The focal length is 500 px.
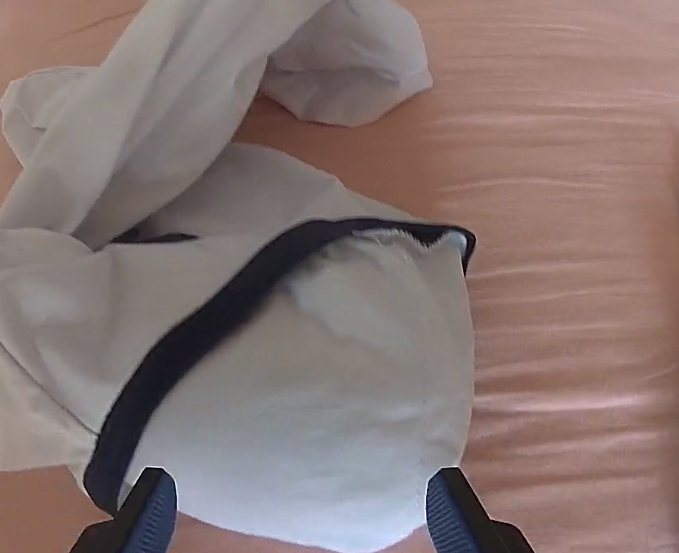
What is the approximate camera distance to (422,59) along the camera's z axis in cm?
24.9

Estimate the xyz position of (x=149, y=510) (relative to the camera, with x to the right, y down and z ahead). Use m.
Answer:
(-0.039, 0.047, 0.087)

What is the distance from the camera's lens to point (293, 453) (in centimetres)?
14.1

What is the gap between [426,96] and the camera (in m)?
0.276

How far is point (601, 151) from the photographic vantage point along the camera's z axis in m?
0.243

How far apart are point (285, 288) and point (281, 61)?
0.155m

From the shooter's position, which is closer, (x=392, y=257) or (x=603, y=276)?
(x=392, y=257)

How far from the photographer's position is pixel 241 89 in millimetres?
195

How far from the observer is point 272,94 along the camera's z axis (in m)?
0.275

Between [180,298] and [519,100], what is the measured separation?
0.224 meters

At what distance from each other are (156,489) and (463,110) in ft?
0.814

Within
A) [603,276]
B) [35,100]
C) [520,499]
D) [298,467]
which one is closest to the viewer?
[298,467]

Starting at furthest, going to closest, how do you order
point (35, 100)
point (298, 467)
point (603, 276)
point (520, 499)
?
1. point (35, 100)
2. point (603, 276)
3. point (520, 499)
4. point (298, 467)

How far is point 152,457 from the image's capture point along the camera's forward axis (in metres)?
0.141

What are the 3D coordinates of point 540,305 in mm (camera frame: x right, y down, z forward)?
(87, 11, 203)

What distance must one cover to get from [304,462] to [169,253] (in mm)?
83

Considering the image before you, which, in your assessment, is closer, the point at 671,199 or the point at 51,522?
the point at 51,522

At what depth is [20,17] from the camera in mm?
483

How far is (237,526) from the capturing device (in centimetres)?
14.7

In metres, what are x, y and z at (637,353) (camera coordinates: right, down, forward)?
(0.130, 0.029, 0.186)

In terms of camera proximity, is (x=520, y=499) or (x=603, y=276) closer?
(x=520, y=499)

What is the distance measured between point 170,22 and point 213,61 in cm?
2.5

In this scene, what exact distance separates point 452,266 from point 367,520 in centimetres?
8.7
